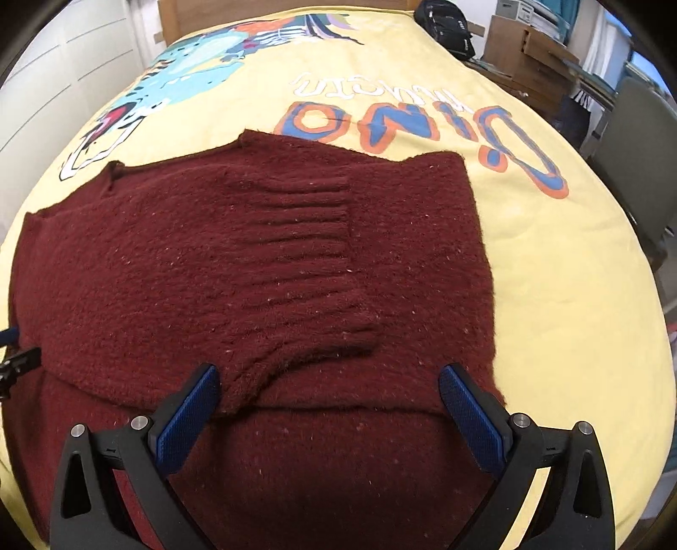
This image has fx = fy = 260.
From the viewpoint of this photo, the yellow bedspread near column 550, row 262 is 15.4 centimeters away.
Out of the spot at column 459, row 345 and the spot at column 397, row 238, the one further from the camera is the spot at column 397, row 238.
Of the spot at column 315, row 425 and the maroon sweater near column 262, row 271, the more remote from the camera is the maroon sweater near column 262, row 271.
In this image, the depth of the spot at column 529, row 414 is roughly 10.9 centimeters.
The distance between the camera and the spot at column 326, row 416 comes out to 10.9 centimeters.
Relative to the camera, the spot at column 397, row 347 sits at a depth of 11.9 centimeters.
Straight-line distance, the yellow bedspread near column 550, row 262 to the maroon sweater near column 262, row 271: 21.1 centimeters.
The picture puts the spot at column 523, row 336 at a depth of 13.1 centimeters.
